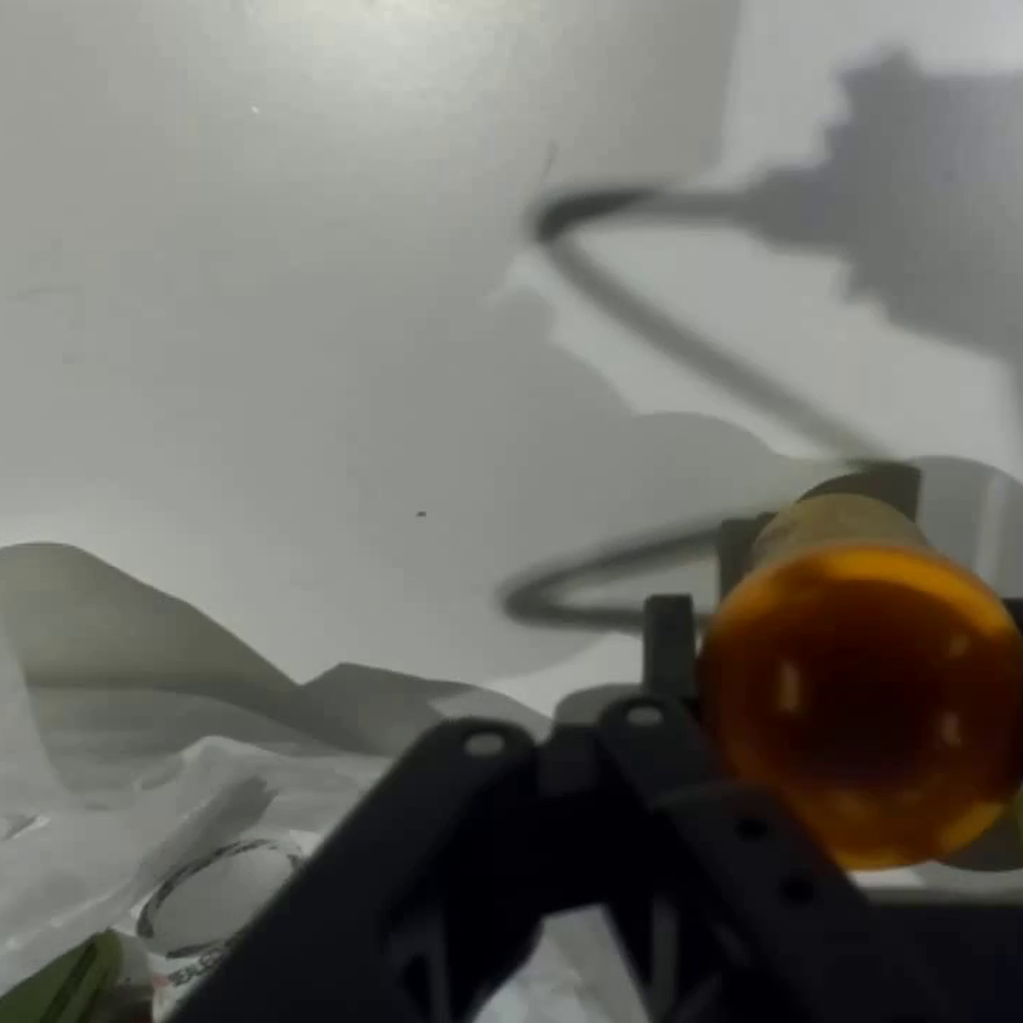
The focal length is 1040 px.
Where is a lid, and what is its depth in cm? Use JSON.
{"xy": [865, 711], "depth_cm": 15.0}
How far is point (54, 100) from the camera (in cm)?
19.9
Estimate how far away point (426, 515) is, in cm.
22.7
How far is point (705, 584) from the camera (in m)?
0.230
